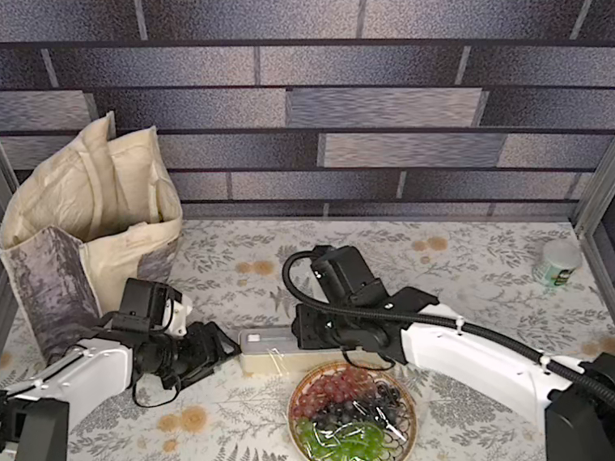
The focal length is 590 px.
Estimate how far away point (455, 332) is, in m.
0.604
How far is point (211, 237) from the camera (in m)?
1.212
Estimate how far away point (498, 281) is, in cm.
113.7
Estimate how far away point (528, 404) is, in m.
0.532
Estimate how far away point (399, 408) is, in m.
0.931
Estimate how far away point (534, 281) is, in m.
1.136
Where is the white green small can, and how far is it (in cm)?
(561, 256), 108.6 cm
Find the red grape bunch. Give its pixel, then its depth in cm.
(327, 388), 93.1 cm
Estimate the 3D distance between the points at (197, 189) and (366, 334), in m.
0.658
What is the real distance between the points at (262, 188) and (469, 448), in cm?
63.5
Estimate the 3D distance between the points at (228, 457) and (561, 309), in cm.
67.3
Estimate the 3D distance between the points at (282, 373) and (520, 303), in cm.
48.7
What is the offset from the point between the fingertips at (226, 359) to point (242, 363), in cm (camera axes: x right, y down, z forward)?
2.3, 1.5, 5.6
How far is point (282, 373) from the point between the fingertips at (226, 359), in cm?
9.4
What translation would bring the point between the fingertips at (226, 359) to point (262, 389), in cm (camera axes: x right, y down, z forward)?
5.7, 5.8, 5.1
